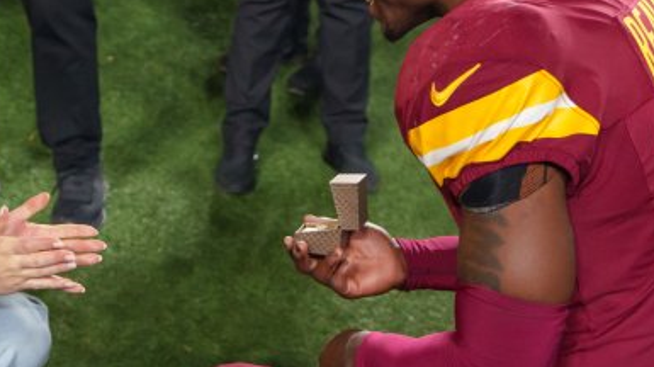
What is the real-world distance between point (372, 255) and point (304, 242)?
0.10 metres

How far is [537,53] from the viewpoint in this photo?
5.65 feet

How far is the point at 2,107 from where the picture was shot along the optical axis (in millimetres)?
4139

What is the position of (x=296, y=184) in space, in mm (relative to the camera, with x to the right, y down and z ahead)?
(-86, 2, 3961)

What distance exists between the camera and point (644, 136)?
177 centimetres

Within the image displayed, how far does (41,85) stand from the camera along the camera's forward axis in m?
3.56

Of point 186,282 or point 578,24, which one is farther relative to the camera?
point 186,282

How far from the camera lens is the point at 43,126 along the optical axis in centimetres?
361

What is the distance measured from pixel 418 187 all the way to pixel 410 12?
6.94 feet

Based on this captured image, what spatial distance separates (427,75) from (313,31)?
3137 millimetres

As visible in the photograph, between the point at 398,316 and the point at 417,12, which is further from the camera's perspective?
the point at 398,316

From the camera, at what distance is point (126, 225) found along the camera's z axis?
369 centimetres

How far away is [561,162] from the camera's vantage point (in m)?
1.71

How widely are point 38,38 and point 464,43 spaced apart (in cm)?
197

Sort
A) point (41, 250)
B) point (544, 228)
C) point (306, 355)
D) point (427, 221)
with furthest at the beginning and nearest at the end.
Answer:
point (427, 221), point (306, 355), point (41, 250), point (544, 228)

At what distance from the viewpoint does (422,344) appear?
1892 millimetres

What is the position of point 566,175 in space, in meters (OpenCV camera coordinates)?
(0.29, -0.01, 1.74)

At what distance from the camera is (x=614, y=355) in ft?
6.10

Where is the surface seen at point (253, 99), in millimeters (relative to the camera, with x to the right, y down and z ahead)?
(-199, -228, 3844)

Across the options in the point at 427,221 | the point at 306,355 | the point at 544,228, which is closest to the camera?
the point at 544,228

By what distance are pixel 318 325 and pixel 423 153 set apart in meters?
1.66

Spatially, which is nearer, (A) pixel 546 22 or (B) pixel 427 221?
(A) pixel 546 22

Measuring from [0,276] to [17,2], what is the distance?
269 centimetres
